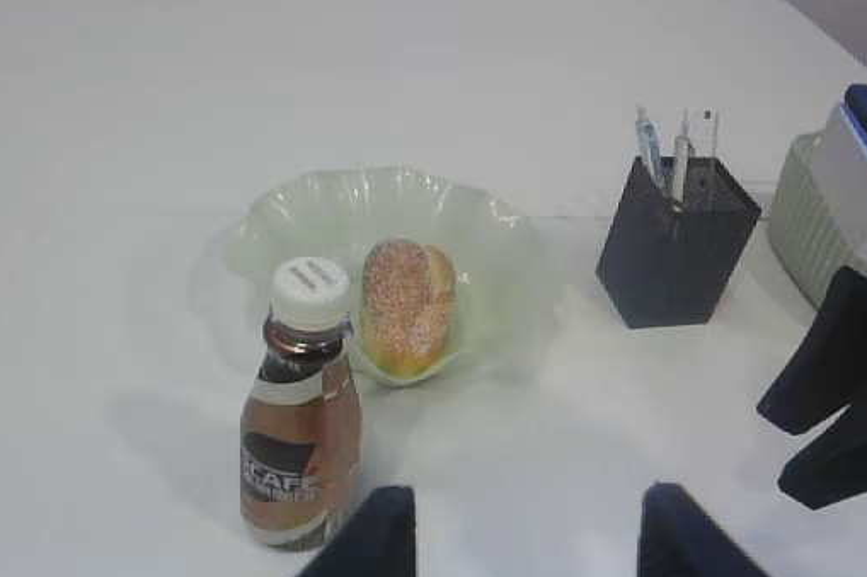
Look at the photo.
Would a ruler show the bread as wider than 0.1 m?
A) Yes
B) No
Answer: B)
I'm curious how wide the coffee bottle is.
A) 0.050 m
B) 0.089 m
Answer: A)
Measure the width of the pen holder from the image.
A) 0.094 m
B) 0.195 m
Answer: A)
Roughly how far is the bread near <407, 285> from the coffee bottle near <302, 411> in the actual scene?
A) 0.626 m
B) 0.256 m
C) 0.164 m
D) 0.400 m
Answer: C)
